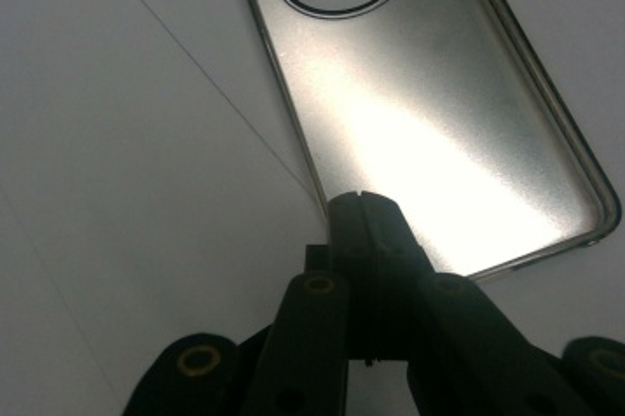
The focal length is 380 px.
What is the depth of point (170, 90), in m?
0.148
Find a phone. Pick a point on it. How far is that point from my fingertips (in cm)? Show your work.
Where the fingertips would meet: pixel (354, 228), depth: about 11.2 cm
Phone: pixel (433, 121), depth: about 12.7 cm
Ahead = object depth - fingertip depth = 12.7 - 11.2 = 1.5 cm
Right of the fingertips: about 2.8 cm
Down from the fingertips: about -3.5 cm
Total distance = sqrt(ahead^2 + right^2 + down^2) = sqrt(1.5^2 + 2.8^2 + (-3.5)^2) = 4.7 cm
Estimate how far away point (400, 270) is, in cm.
7.6
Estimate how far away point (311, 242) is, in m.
0.125
